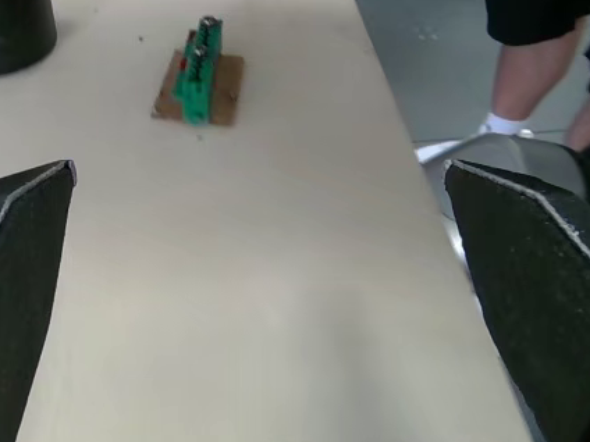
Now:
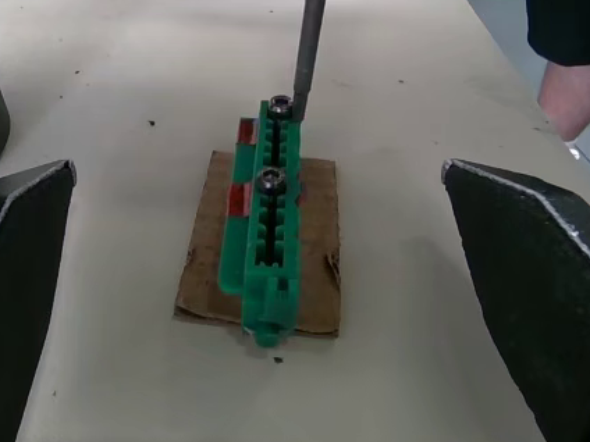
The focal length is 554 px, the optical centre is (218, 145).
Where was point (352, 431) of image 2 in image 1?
[230, 157]
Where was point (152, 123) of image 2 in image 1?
[141, 38]
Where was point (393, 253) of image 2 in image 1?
[266, 98]
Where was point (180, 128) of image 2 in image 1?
[157, 40]
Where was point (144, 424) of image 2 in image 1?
[131, 153]
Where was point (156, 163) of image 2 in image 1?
[142, 56]
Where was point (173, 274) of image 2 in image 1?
[149, 101]
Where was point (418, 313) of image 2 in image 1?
[272, 120]
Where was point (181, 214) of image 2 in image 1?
[155, 78]
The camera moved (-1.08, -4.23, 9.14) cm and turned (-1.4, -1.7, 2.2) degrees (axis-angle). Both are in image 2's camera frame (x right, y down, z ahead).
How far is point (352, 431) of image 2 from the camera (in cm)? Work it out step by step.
Match in image 1: (230, 157)
Lens distortion: small
Corrected for the turn = (230, 157) rotated by (1.4, 1.7, -2.2) degrees = (247, 143)
Shift in y = 143 - 431 = -288 px
Pixels from centre = 143 - 145 = -2 px
Depth = (focal length × move down - pixels from centre × move ahead) / shift = (554 × (-4.23) - (-2) × 9.14) / (-288) = (-2343.42 - (-18.28)) / (-288) = -2325.14 / (-288) = 8.1 cm
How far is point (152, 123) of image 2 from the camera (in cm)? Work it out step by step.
Match in image 1: (141, 38)
Lens distortion: small
Corrected for the turn = (141, 38) rotated by (1.4, 1.7, -2.2) degrees = (153, 27)
Shift in y = 27 - 123 = -96 px
Pixels from centre = 27 - 145 = -118 px
Depth = (focal length × move down - pixels from centre × move ahead) / shift = (554 × (-4.23) - (-118) × 9.14) / (-96) = (-2343.42 - (-1078.52)) / (-96) = -1264.9 / (-96) = 13.2 cm
